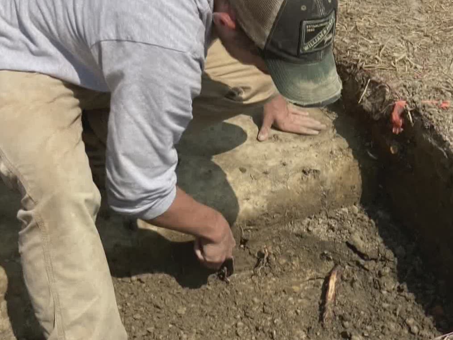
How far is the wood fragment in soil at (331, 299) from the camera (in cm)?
292.4
